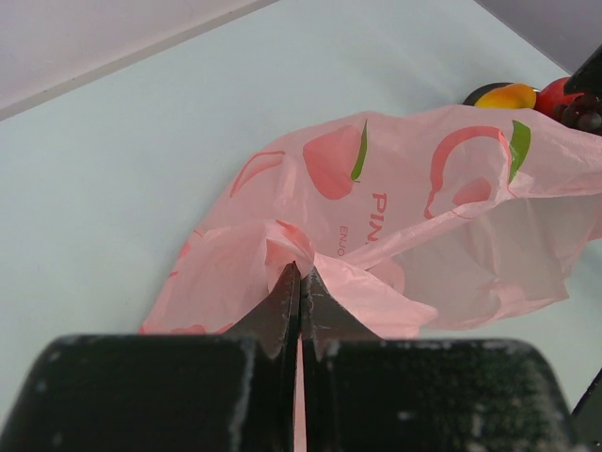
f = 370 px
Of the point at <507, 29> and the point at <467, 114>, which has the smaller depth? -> Weighing the point at <507, 29> against the point at <467, 114> for camera distance, the nearer is the point at <467, 114>.
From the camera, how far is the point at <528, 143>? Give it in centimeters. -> From the viewpoint of this photo, the point at <528, 143> is 22.6 centimetres away.
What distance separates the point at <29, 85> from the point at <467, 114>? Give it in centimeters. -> The Euclidean distance from the point at <29, 85> to the point at <467, 114> measures 53.5 centimetres.
